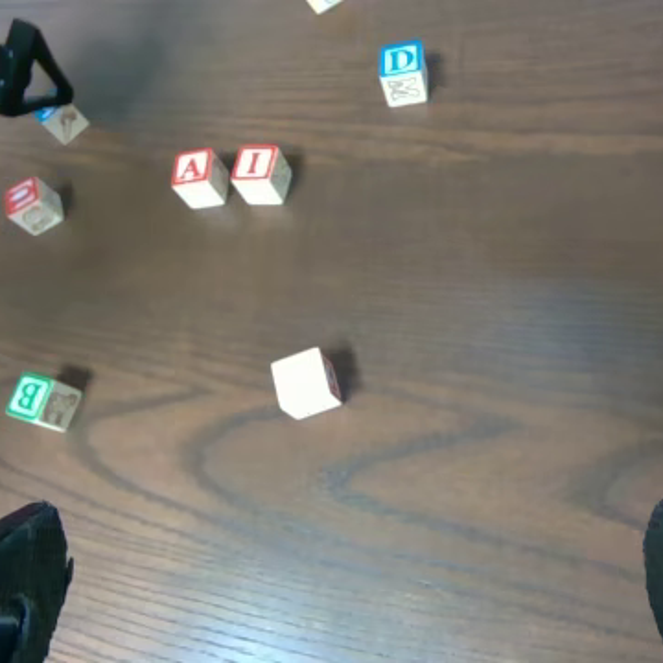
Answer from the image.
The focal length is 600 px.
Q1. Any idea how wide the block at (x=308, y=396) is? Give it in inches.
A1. Approx. 1.4 inches.

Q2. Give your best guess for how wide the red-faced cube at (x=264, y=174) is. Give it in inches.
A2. Approx. 1.7 inches.

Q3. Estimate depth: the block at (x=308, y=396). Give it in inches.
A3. Approx. 13.6 inches.

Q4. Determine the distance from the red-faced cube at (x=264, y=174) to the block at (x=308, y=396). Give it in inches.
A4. Approx. 6.5 inches.

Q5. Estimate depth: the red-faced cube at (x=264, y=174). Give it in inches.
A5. Approx. 16.3 inches.

